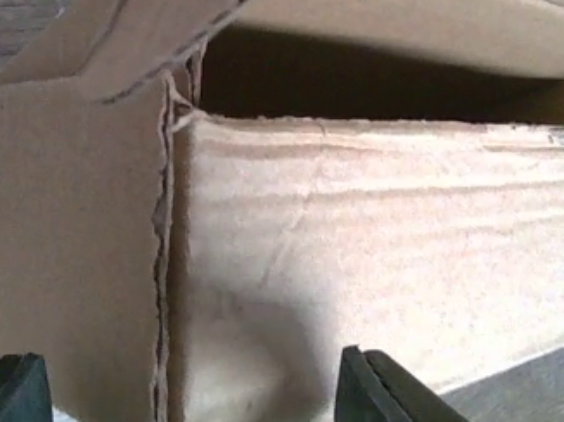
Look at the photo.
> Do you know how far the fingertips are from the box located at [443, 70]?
12.8 centimetres
